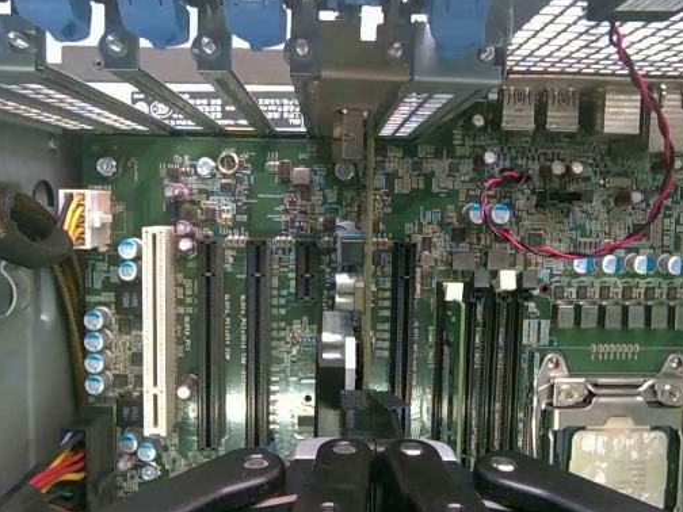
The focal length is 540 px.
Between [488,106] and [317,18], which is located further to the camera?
[488,106]

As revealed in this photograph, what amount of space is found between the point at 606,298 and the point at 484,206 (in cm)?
6.8

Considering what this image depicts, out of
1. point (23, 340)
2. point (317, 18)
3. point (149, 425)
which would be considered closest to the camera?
point (317, 18)

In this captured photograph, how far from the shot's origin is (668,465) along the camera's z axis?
235 millimetres

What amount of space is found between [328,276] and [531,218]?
0.298 feet

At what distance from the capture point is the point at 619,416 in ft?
0.764

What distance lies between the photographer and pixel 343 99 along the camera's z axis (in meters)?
0.139

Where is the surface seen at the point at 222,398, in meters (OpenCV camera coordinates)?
(-0.051, 0.061, 0.231)

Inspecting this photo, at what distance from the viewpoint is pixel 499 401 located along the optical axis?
9.24 inches

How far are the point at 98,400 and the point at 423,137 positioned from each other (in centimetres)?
17.7

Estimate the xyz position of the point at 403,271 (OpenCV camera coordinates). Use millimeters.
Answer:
(26, 7, 228)

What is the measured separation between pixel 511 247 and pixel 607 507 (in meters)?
0.157

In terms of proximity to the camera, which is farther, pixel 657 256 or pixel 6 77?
pixel 657 256

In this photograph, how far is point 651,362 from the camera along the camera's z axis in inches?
9.25

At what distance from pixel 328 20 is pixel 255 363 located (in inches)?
6.18

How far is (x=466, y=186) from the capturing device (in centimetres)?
22.7

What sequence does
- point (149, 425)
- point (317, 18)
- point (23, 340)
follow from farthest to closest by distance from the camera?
point (149, 425), point (23, 340), point (317, 18)

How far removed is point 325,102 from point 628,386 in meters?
0.187

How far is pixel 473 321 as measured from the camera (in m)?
0.231

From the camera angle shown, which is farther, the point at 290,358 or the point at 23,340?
the point at 290,358

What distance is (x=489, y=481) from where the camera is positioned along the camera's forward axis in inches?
3.63

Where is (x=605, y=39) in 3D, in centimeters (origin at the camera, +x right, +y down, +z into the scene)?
(7.3, -6.0, 14.4)

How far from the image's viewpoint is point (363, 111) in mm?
158
